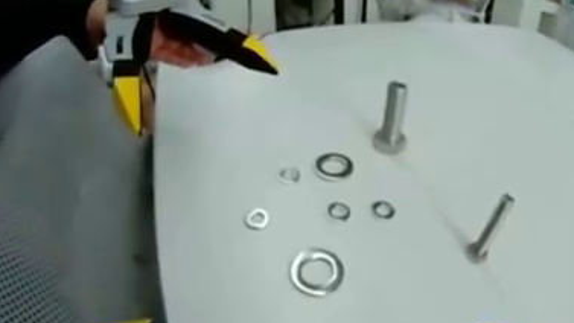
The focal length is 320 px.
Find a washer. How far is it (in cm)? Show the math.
Pixel: (311, 255)
Edge pixels: (290, 272), (343, 272)
Apparent size = 343 − 290 = 53 px
Physical size ≈ 3.6 cm
Depth = focal length × physical size / apparent size = 320 × 3.6 / 53 = 21.7 cm
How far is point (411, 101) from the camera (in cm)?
38.4
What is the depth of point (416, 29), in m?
0.639
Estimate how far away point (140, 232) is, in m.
0.252
